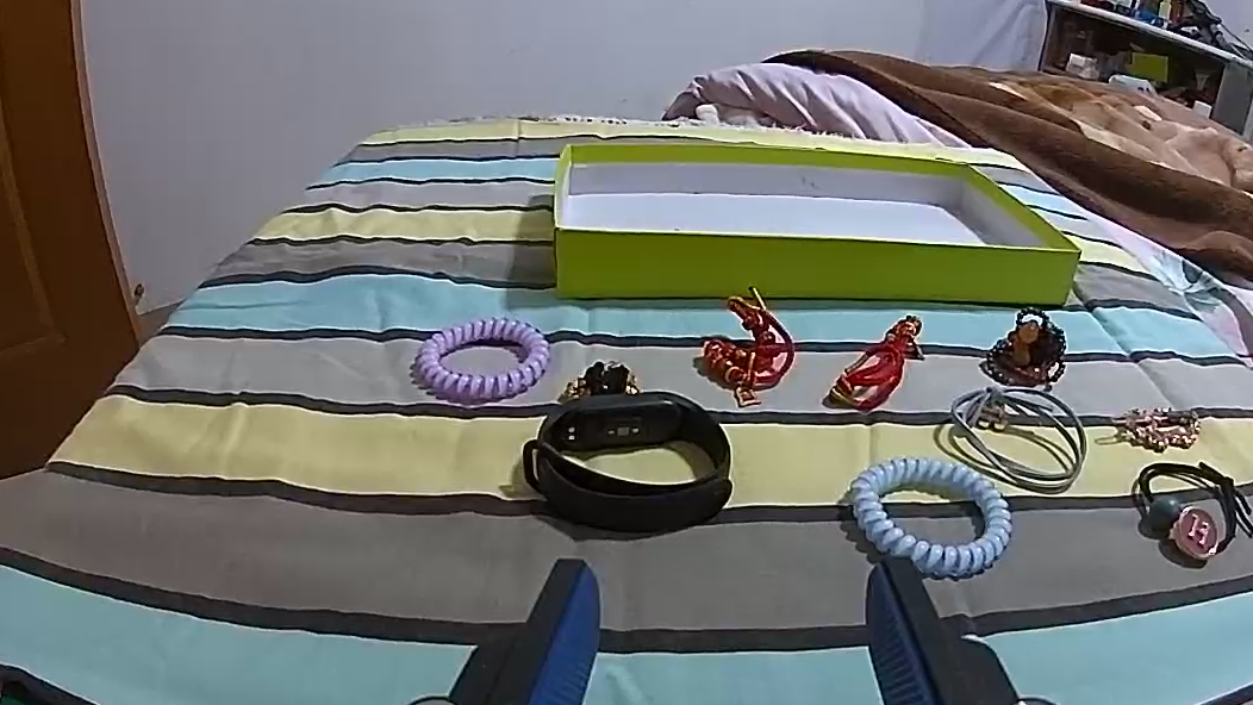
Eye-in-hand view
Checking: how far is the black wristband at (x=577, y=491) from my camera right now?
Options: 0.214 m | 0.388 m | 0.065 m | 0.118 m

0.214 m

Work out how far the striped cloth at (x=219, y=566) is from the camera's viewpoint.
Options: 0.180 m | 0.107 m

0.180 m

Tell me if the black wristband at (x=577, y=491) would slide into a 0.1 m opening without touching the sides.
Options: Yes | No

Yes

